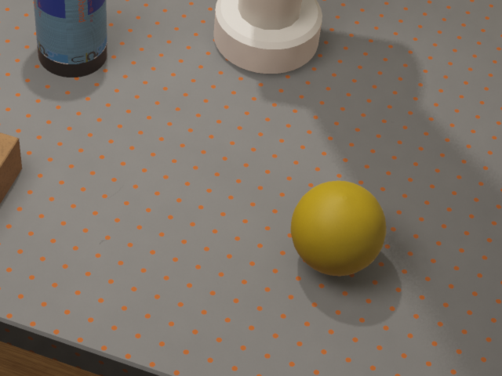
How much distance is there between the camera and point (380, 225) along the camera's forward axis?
0.828 meters

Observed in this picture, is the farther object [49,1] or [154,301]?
[49,1]

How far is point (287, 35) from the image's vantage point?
38.13 inches

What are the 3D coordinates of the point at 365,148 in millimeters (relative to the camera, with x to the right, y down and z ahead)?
(90, -31, 943)

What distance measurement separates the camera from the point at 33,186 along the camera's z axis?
35.18 inches

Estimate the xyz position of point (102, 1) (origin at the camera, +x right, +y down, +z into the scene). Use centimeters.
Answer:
(-11.4, -14.4, 93.0)

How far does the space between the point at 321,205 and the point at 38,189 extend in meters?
0.217

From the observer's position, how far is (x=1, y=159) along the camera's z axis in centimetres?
86.2

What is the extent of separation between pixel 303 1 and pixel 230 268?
10.15 inches

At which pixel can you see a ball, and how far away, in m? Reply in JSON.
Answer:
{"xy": [338, 228], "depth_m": 0.814}

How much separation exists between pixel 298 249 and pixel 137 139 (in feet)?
0.565

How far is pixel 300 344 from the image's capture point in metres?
0.822

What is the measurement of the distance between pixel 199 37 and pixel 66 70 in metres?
0.119

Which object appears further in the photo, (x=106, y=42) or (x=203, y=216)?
(x=106, y=42)

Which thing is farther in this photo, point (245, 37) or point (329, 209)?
point (245, 37)

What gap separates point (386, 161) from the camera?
0.936m

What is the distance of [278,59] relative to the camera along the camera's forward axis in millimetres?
972

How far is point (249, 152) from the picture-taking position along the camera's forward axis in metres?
0.931
